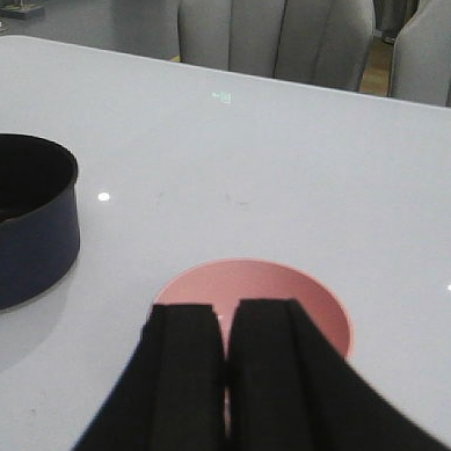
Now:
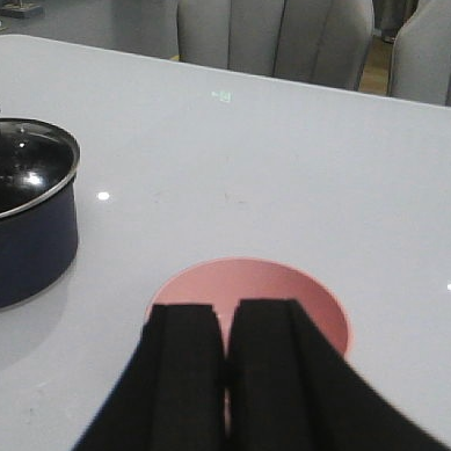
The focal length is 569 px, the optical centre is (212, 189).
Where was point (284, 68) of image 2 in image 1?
[285, 70]
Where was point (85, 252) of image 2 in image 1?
[86, 253]
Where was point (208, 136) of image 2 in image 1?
[209, 137]
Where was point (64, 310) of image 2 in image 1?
[65, 311]
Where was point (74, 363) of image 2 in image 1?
[76, 364]
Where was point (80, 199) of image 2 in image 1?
[81, 200]
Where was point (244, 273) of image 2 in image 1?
[245, 274]
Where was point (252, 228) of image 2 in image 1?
[253, 229]
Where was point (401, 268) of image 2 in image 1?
[402, 269]
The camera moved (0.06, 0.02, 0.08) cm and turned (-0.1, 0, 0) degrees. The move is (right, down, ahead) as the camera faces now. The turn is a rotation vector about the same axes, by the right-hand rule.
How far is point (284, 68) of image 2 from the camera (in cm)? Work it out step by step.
In image 1: (285, 70)
Lens distortion: small
Without the rotation = (285, 70) rotated by (0.1, 0, 0) degrees = (285, 69)
Shift in x = 285 − 284 = 1 px, too small to triangulate
Estimated depth ≈ 143.4 cm
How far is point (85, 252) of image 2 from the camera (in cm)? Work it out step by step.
In image 1: (86, 253)
Lens distortion: small
Without the rotation = (86, 253) rotated by (0.1, 0, 0) degrees = (86, 252)
Shift in x = 86 − 85 = 1 px, too small to triangulate
Estimated depth ≈ 52.9 cm
